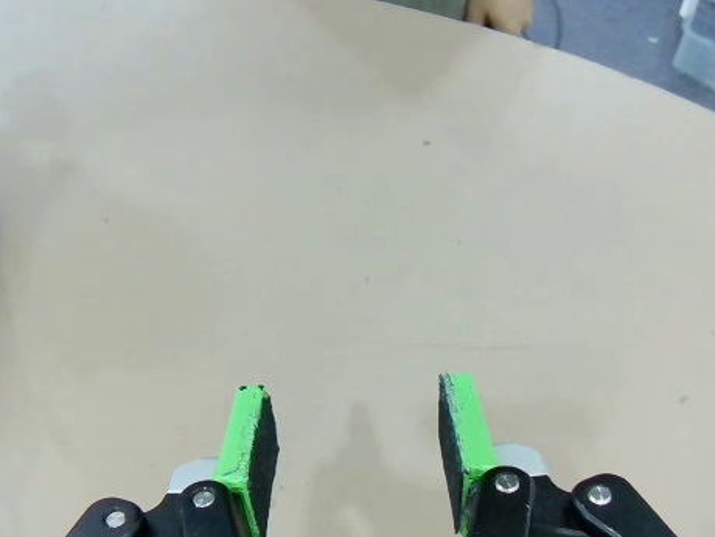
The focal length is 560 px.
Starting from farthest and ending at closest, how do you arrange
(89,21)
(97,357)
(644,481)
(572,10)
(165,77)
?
(572,10)
(89,21)
(165,77)
(97,357)
(644,481)

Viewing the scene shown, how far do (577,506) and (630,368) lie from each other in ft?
0.629

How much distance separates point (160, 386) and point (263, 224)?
0.343 ft

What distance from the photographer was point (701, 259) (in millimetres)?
269

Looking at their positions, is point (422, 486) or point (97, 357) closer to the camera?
point (422, 486)

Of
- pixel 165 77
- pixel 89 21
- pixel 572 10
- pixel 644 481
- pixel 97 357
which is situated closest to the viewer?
pixel 644 481

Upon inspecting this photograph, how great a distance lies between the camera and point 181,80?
35.0 cm

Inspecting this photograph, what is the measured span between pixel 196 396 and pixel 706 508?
0.892ft

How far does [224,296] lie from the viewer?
296 mm

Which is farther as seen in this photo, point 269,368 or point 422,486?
point 269,368

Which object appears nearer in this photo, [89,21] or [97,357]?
[97,357]

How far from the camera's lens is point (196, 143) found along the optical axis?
0.331 m

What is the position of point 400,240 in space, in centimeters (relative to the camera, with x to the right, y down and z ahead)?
(2.2, -1.5, 29.4)

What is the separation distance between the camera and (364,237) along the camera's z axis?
297 millimetres

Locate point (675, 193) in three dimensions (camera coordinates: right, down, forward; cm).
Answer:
(17.9, -4.3, 28.2)

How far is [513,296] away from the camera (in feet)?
0.908

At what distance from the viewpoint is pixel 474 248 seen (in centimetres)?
28.7

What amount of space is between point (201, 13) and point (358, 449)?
31.3 centimetres

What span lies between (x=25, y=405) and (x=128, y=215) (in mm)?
132

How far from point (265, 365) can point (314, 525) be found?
85 mm

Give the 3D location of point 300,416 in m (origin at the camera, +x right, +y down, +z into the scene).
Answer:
(-0.028, 0.073, 0.271)

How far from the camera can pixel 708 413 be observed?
24.4cm

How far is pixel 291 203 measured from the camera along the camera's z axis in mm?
309
